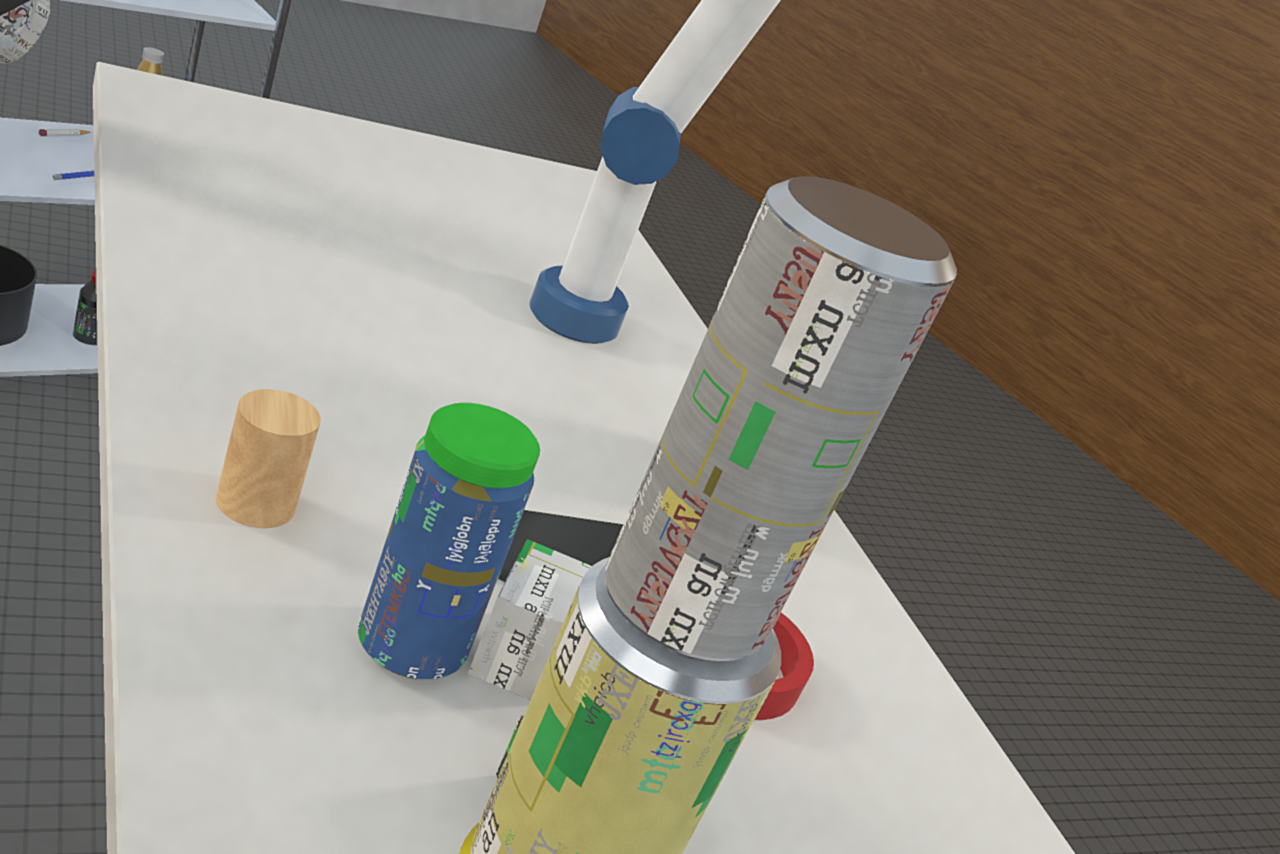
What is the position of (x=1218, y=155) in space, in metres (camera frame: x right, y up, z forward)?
(1.282, 0.602, 2.937)

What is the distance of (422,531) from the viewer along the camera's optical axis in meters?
0.678

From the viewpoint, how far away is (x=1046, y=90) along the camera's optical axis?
3.241 meters

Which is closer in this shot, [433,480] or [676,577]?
[676,577]

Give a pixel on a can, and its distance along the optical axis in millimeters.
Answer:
(775, 415), 340 millimeters

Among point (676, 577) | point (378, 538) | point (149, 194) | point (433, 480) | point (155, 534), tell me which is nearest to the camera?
point (676, 577)

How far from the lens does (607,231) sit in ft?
3.660

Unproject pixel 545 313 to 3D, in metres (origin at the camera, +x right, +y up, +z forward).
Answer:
(-0.082, 0.098, 1.145)

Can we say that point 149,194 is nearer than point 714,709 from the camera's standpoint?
No

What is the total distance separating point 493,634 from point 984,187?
291.9 cm

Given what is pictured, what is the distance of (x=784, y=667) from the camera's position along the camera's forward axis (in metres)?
0.850

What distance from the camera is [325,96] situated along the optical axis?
3.443 m

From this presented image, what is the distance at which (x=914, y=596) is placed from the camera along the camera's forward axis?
237.2 cm

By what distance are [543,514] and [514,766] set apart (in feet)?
1.559

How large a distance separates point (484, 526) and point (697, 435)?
1.105 ft

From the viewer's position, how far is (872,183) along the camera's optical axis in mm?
3655

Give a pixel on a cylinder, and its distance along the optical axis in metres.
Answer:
(267,458), 0.765 metres

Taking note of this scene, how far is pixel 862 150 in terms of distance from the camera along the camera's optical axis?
3674 mm

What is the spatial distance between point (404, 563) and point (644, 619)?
0.337 m
